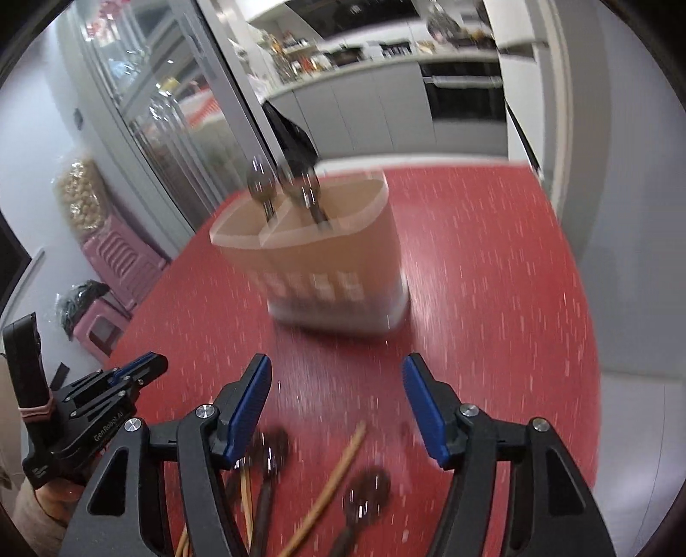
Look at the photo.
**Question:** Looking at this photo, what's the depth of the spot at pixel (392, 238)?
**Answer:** 0.172 metres.

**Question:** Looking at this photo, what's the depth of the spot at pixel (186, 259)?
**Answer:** 0.526 metres.

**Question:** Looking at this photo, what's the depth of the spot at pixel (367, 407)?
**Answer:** 0.209 metres.

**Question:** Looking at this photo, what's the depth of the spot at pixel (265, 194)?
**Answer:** 0.240 metres.

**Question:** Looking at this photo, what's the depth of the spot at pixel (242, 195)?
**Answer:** 0.677 metres.

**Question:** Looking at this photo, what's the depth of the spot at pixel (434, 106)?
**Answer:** 1.371 metres.

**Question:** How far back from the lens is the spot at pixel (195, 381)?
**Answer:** 0.286 metres.

